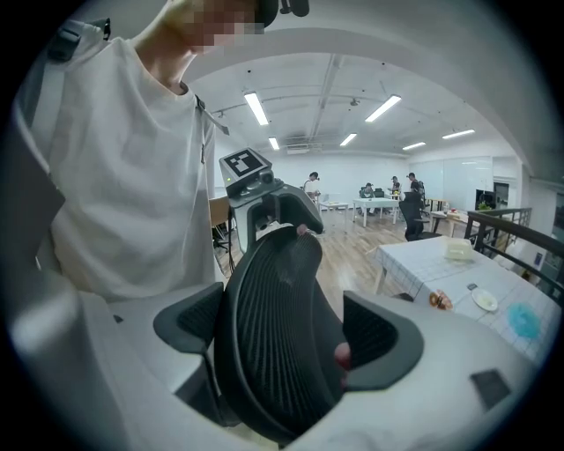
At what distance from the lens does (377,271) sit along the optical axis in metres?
1.602

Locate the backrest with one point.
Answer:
(272, 308)

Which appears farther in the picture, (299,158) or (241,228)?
(299,158)

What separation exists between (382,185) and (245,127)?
20.409 ft

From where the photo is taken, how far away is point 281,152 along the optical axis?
5.486 metres

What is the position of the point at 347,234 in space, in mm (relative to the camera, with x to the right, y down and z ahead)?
(1609, 298, 3115)

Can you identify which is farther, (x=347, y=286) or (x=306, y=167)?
(x=306, y=167)

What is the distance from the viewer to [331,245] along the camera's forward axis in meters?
2.666

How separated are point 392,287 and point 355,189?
514.8 cm

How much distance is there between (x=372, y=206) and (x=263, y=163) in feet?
12.799

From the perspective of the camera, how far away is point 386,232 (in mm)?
2907

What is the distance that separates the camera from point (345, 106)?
9.583 ft

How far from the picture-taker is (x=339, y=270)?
1.809 m

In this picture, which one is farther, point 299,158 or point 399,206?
point 299,158

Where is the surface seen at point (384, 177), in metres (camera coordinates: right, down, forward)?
(4.766, -2.125, 5.181)

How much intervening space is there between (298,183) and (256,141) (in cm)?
250.9

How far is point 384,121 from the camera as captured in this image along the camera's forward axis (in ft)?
10.903

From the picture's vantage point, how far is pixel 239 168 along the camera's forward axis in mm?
218
